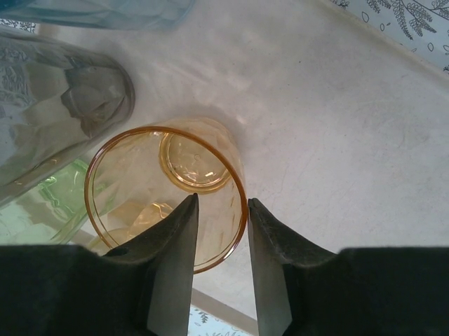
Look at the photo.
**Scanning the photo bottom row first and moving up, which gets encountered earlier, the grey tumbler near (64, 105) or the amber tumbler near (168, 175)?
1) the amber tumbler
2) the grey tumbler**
1

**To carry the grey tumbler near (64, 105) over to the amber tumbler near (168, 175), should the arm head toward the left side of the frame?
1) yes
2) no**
2

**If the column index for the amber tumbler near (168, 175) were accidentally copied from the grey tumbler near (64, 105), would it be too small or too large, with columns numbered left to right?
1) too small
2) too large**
1

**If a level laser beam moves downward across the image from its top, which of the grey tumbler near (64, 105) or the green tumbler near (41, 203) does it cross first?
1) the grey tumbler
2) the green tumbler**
1

